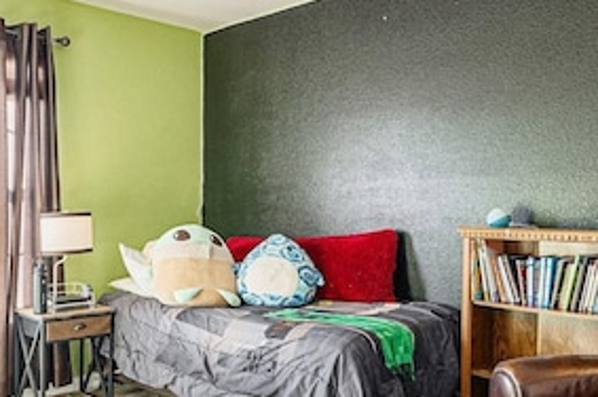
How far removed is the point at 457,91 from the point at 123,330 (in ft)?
7.48

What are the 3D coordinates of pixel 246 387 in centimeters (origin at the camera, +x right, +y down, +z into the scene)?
(-26, 88, 305)

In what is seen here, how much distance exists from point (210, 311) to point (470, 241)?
1.33m

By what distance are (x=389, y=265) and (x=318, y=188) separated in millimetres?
756

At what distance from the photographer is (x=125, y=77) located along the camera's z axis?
4.38 meters

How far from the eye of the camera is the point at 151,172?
454cm

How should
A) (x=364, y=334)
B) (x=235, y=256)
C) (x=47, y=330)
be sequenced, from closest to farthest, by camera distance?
(x=364, y=334), (x=47, y=330), (x=235, y=256)

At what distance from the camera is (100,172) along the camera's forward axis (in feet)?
13.8

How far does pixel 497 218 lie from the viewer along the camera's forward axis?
3.31 m

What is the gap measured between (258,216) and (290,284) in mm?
1043

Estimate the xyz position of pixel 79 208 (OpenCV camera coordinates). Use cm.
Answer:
(-142, 6, 409)

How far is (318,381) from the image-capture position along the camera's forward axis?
9.15 feet

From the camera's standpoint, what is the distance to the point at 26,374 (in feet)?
11.8

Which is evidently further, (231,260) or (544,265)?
(231,260)

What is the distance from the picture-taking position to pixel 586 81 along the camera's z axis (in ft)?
10.7

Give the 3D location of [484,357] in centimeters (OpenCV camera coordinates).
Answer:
(89, 79, 343)

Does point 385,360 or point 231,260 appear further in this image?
point 231,260

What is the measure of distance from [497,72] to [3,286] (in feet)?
9.41

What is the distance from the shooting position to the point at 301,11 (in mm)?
4380

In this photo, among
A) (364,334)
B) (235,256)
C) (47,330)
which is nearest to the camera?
(364,334)

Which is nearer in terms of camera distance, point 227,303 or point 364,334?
point 364,334

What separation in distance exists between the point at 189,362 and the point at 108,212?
1.40m

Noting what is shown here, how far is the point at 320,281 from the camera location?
12.4 ft
